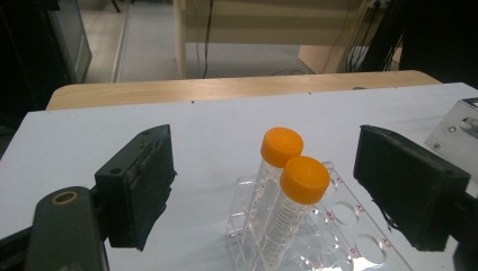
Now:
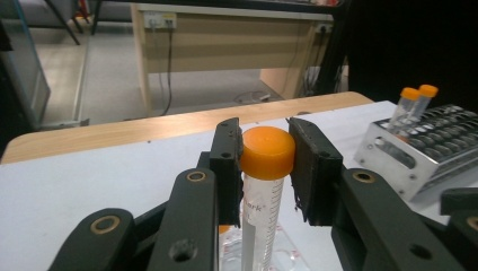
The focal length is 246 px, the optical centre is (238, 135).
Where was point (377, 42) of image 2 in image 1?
[444, 19]
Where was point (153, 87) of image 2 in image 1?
[190, 58]
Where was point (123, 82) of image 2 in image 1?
[160, 52]
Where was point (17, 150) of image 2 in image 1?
[61, 99]
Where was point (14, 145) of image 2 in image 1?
[59, 94]
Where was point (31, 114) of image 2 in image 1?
[74, 76]
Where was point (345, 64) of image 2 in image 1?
[398, 46]
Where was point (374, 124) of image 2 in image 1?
[464, 103]
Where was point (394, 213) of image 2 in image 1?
on the gripper
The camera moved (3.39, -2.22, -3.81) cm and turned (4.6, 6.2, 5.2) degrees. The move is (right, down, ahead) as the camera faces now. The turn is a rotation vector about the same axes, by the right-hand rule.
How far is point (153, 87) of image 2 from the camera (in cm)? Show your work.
In image 1: (190, 58)
Lens distortion: small
With the camera's turn undone = (190, 58) rotated by (-4.6, -6.2, -5.2) degrees = (157, 83)
Shift in x = 157 − 153 = 4 px, too small to triangulate
Estimated depth ≈ 169.9 cm
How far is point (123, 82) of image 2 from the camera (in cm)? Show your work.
In image 1: (160, 52)
Lens distortion: small
With the camera's turn undone = (160, 52) rotated by (-4.6, -6.2, -5.2) degrees = (125, 79)
Shift in y = 79 − 82 = -3 px, too small to triangulate
Estimated depth ≈ 208.9 cm
